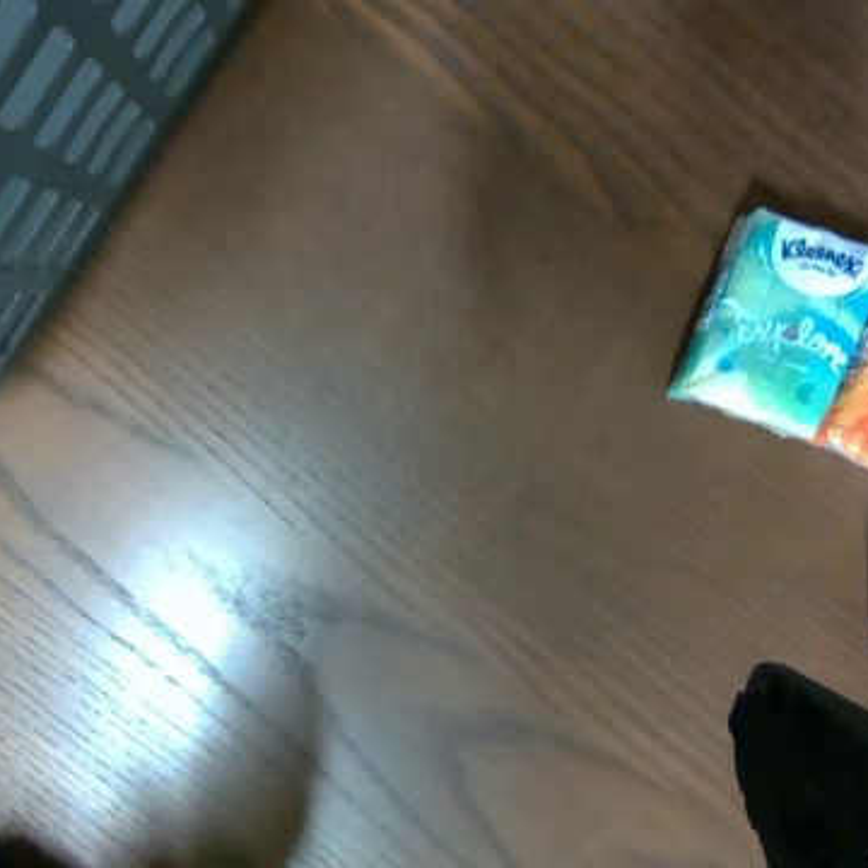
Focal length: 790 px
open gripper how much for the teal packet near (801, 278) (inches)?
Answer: ~2.1 inches
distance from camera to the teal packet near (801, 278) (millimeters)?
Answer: ~281 millimeters
